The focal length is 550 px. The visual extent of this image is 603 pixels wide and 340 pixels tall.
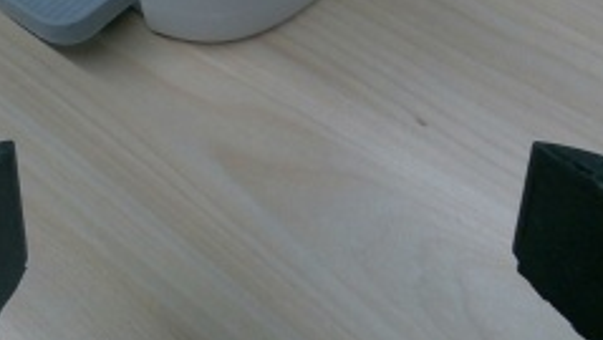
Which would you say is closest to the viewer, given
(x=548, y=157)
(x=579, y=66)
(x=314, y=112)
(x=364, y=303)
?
(x=548, y=157)

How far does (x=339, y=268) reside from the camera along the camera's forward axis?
18.6 centimetres

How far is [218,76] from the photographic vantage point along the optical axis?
0.683ft

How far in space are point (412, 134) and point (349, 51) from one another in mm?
42

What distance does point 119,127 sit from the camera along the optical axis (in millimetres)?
194

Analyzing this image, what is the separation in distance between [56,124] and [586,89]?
0.20 meters

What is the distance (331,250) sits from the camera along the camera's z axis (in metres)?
0.19

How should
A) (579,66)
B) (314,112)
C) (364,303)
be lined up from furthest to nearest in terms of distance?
(579,66)
(314,112)
(364,303)

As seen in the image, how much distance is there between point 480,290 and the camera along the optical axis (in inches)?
7.49

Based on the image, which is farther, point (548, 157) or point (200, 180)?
point (200, 180)

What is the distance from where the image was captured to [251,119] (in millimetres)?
203

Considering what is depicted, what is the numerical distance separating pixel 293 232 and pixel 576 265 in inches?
4.33

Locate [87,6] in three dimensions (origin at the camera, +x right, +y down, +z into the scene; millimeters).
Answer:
(-73, -56, 175)

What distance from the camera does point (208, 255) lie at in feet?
0.59

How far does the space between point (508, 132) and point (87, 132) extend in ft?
0.51

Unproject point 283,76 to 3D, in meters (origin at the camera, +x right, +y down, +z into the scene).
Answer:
(-0.007, -0.036, 0.212)

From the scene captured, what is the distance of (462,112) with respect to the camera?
216mm

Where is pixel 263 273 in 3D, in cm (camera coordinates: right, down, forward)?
(-1.3, 3.4, 18.2)

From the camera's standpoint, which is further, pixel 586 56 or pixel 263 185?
pixel 586 56

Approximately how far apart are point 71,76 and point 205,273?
0.302 ft

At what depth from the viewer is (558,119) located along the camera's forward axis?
0.22 m

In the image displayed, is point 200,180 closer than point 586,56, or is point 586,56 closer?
point 200,180
